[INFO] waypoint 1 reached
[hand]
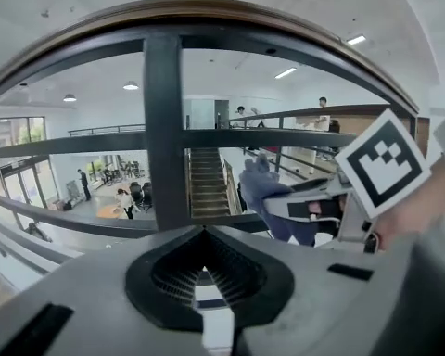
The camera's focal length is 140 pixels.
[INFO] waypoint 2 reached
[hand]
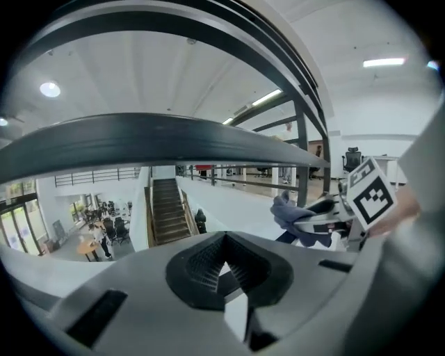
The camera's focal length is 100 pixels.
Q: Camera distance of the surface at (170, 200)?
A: roughly 430 centimetres
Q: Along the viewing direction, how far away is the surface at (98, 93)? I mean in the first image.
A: roughly 409 centimetres
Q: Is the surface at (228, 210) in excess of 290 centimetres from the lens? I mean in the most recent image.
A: nope
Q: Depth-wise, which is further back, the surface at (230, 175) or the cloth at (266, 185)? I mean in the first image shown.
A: the surface at (230, 175)
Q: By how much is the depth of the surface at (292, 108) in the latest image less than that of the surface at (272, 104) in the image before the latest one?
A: 262 centimetres
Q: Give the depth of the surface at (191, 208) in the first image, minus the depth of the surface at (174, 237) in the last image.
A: 119 centimetres
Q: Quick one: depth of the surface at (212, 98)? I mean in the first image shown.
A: roughly 700 centimetres
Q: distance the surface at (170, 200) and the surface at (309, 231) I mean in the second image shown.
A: roughly 494 centimetres
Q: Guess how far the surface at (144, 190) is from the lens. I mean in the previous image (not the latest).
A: roughly 565 centimetres
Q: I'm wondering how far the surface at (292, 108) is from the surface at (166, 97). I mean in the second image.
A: roughly 540 centimetres
